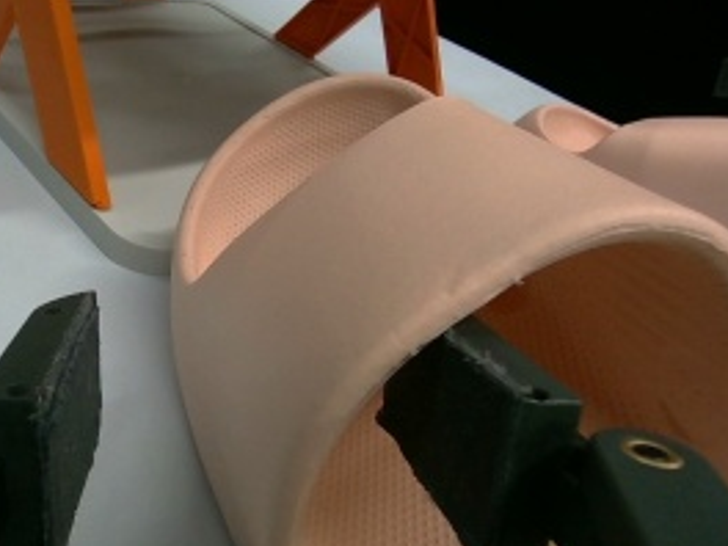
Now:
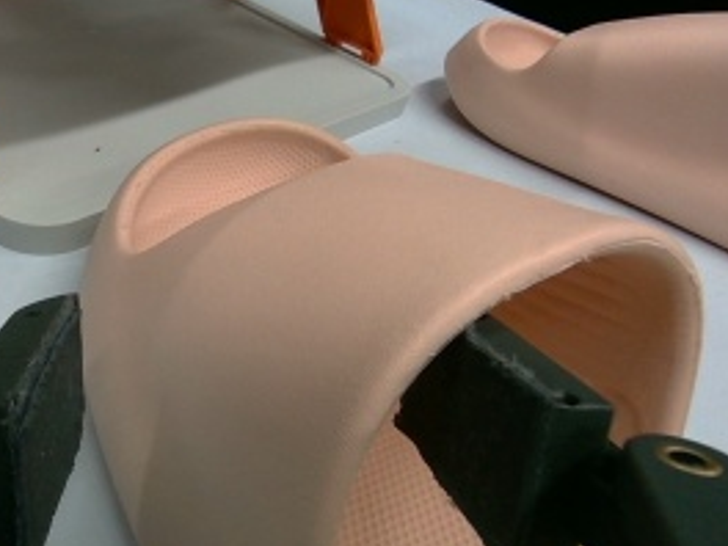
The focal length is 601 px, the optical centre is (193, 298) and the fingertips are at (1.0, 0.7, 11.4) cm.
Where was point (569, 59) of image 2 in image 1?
[622, 148]
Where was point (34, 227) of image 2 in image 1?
[147, 249]
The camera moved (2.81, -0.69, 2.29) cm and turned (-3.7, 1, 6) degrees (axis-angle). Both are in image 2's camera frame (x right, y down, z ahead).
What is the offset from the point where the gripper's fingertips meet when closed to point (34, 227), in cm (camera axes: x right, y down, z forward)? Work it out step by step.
In image 1: (147, 249)
Lens distortion: small
With the camera's turn undone = (147, 249) rotated by (3.7, -1, -6) degrees = (129, 215)
Disparity in x = 129 - 34 = 95 px
Pixels from centre = 129 - 193 = -64 px
Depth = (focal length * move right - pixels from centre * move ahead) / disparity = (601 * 2.81 - (-64) * 2.29) / 95 = (1688.81 - (-146.56)) / 95 = 1835.37 / 95 = 19.3 cm
Right of the camera = (x - centre x) * depth / focal length = (34 - 193) * 19.3 / 601 = -5.1 cm
Down from the camera = (y - centre y) * depth / focal length = (227 - 298) * 19.3 / 601 = -2.3 cm
Offset = (right, down, depth) - fingertips = (-5.1, -2.3, 19.3) - (1.0, 0.7, 11.4) = (-6.1, -3.0, 7.9) cm
Between the fingers? no
